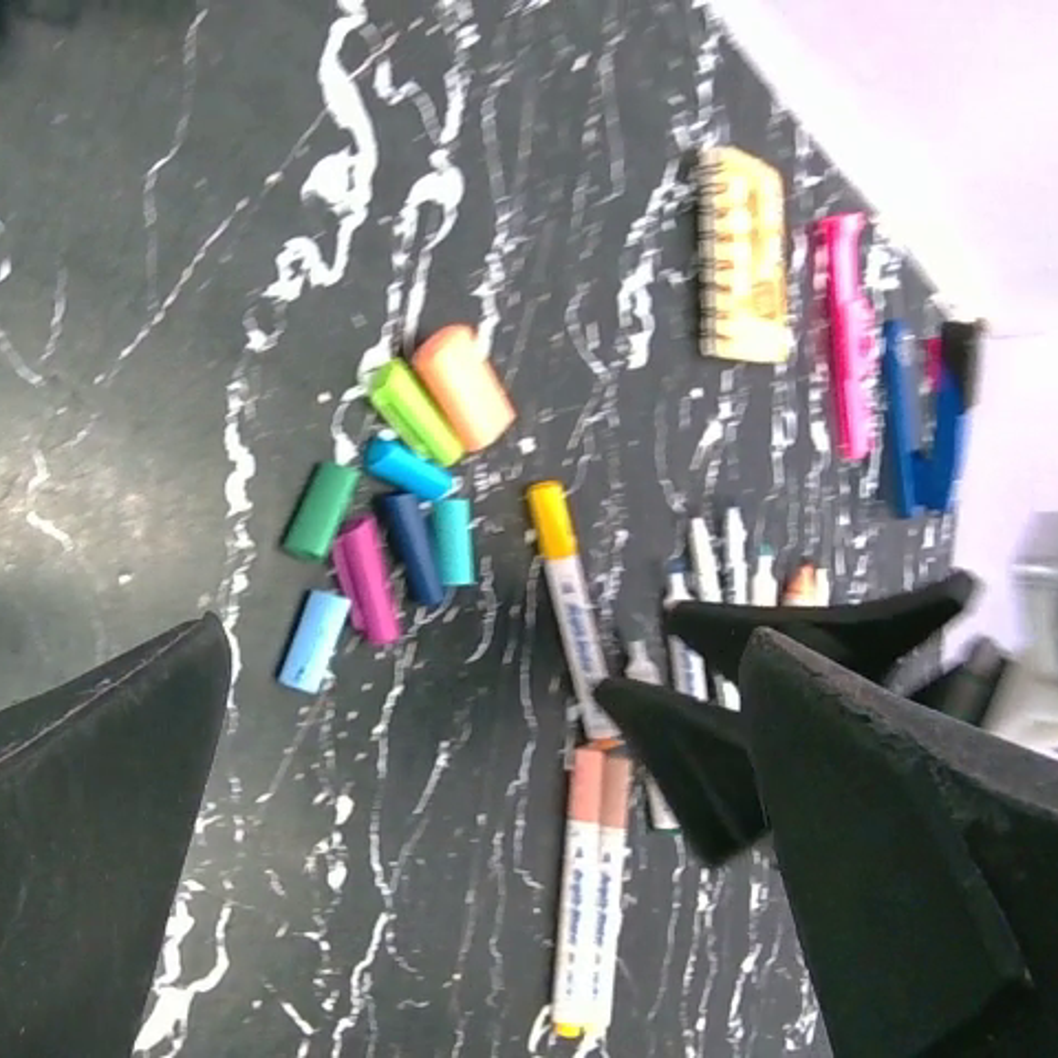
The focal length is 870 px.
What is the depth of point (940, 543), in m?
0.76
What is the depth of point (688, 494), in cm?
43.7
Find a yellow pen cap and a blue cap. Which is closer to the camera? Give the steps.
Yellow pen cap: pixel (545, 501), depth: about 34.2 cm
Blue cap: pixel (389, 461), depth: about 28.1 cm
Comparison: 28.1 < 34.2
Answer: blue cap
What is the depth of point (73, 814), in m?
0.10
